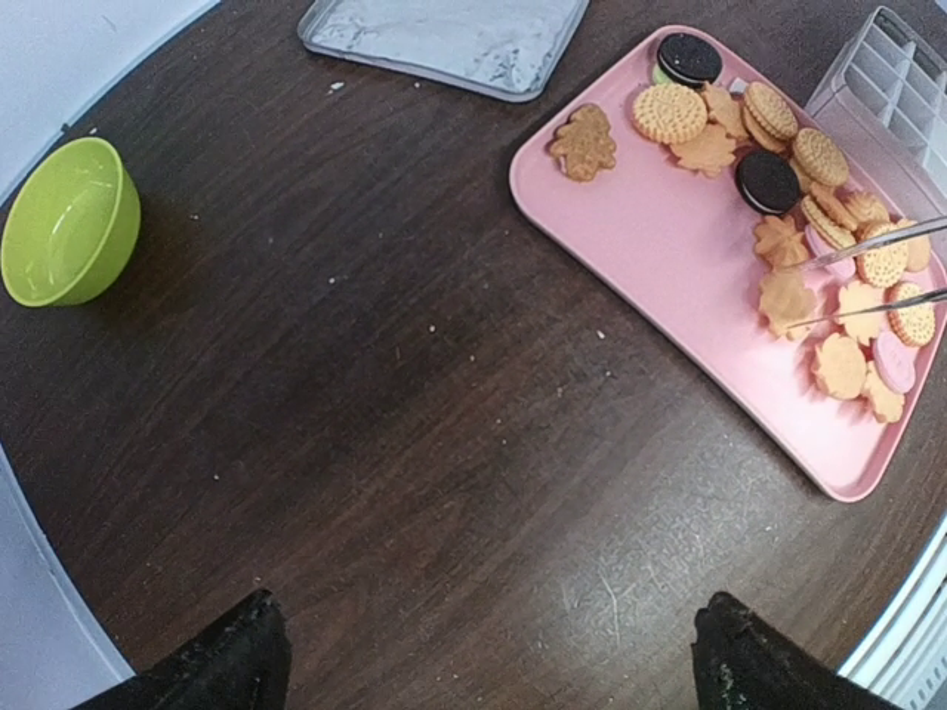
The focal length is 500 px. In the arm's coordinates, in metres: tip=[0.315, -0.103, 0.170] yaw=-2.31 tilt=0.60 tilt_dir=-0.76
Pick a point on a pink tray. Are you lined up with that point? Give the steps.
Pink tray: pixel (662, 232)
Where the gripper would land if lowered straight down: (487, 525)
Offset right in the image ≈ 0.102 m
Offset up in the image ≈ 0.164 m
Image right, in the arm's axes = (cos(yaw), sin(yaw)) = (cos(-2.31), sin(-2.31)) = (-0.674, -0.739)
Image up, in the arm's axes = (-sin(yaw), cos(yaw)) = (0.739, -0.674)
Move = offset right · image right + offset up · image up = 0.102 · (-0.674, -0.739) + 0.164 · (0.739, -0.674) = (0.052, -0.186) m
New position = tip + move = (0.315, -0.103) + (0.052, -0.186) = (0.367, -0.289) m
Length of the move = √(0.052² + (-0.186)²) = 0.193 m
Lined up (within 0.02 m)? 0.193 ≥ 0.02, so no
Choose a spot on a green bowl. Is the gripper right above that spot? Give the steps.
Green bowl: pixel (70, 232)
Where the gripper would land if lowered straight down: (487, 525)
Offset right in the image ≈ -0.292 m
Offset up in the image ≈ 0.175 m
Image right, in the arm's axes = (cos(yaw), sin(yaw)) = (cos(-2.31), sin(-2.31)) = (-0.674, -0.739)
Image up, in the arm's axes = (-sin(yaw), cos(yaw)) = (0.739, -0.674)
Move = offset right · image right + offset up · image up = -0.292 · (-0.674, -0.739) + 0.175 · (0.739, -0.674) = (0.326, 0.098) m
New position = tip + move = (0.315, -0.103) + (0.326, 0.098) = (0.641, -0.005) m
Length of the move = √(0.326² + 0.098²) = 0.340 m
Lined up (within 0.02 m)? 0.340 ≥ 0.02, so no
